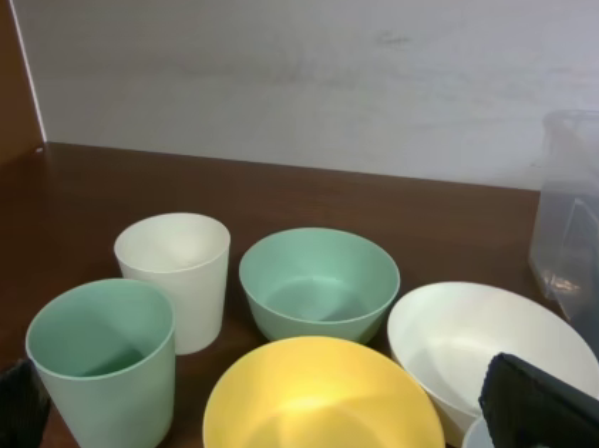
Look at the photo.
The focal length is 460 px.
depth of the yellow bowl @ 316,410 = 11.3 inches.
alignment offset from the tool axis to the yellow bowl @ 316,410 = Right 1.2 inches; down 6.3 inches.
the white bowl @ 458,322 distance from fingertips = 11.3 inches.
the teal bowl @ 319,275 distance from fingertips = 12.5 inches.
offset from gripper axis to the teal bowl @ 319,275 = Right 1.7 inches; down 6.0 inches.
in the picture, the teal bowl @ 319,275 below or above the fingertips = Above.
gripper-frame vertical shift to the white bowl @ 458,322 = Down 5.8 inches.
